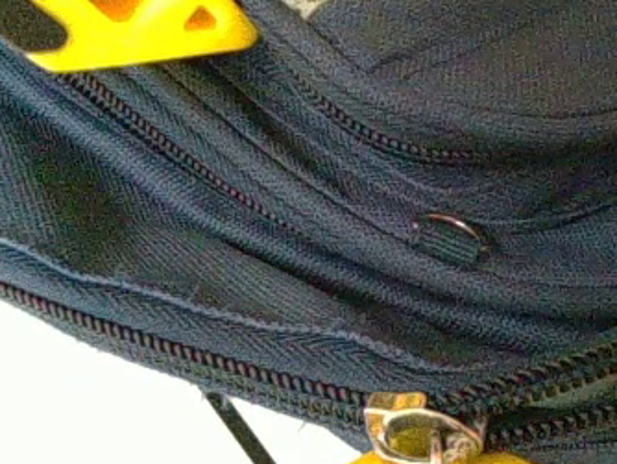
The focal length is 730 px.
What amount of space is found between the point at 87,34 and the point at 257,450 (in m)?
0.103

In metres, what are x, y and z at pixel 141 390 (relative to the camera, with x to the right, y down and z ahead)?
(-0.037, 0.036, 0.172)

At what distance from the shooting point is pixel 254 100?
130 mm

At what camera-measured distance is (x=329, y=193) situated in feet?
0.425

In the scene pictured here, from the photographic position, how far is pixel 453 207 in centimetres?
12.8

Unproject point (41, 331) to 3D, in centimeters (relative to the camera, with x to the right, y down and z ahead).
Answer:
(-6.0, 2.3, 17.6)

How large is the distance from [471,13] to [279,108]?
1.47 inches

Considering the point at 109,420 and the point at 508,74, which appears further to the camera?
the point at 109,420

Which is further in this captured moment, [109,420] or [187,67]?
[109,420]

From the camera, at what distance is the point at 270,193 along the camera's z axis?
0.432ft

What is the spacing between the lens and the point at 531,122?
0.122 metres

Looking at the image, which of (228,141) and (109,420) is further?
(109,420)

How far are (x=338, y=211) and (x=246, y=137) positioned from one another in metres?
0.021

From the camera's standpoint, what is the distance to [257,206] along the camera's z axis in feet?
0.436

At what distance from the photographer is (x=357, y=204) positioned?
5.12 inches

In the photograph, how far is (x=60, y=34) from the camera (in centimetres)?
9.9

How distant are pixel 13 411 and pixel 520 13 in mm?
135

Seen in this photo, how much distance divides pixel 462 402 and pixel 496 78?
0.062m

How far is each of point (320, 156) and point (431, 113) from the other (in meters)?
0.022

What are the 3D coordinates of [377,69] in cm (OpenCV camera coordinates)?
(1.1, -2.7, 12.0)

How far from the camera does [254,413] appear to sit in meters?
0.172
